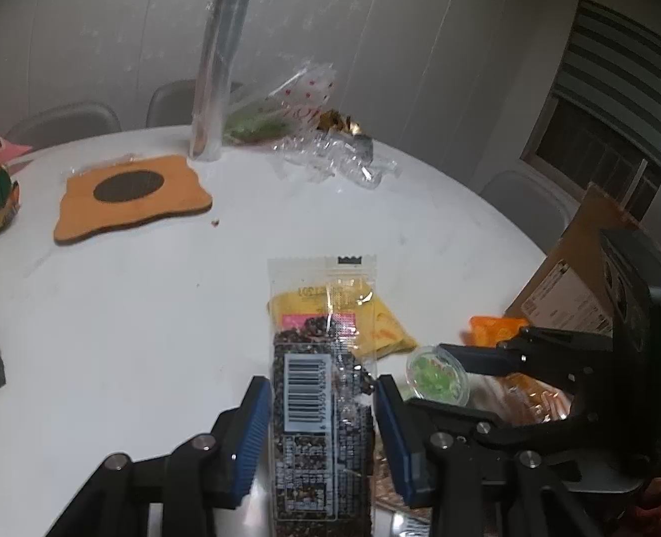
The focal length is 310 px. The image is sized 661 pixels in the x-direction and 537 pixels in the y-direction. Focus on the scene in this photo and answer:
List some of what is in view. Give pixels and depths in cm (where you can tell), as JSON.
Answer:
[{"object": "tan mat", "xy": [129, 204], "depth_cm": 28.2}, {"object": "yellow cracker pack", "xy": [386, 328], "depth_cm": 22.3}, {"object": "clear tube", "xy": [216, 71]}, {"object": "white round table", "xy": [134, 311], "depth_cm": 19.3}, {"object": "orange pouch", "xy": [493, 326], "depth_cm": 25.7}, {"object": "green jelly cup", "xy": [436, 376], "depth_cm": 16.9}]

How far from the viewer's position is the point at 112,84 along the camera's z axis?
0.650 m

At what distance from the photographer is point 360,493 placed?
3.75 inches

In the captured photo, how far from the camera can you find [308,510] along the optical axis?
93mm

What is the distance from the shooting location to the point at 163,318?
0.644 ft

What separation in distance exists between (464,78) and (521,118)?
53.9 centimetres

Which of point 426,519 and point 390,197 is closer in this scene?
point 426,519

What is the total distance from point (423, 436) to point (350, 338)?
52 millimetres

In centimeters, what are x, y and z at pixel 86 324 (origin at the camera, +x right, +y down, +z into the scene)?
(-17.9, 3.6, 16.9)

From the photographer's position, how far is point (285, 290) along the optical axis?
0.135 m

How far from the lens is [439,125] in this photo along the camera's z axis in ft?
4.889

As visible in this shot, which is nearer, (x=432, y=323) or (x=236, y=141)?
(x=432, y=323)

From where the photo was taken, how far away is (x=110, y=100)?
0.679m

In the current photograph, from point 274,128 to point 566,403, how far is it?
566mm

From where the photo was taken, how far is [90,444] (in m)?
0.111

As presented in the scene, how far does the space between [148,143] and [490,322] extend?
58.8 cm

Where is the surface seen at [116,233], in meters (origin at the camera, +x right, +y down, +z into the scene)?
(-0.213, -0.042, 0.252)
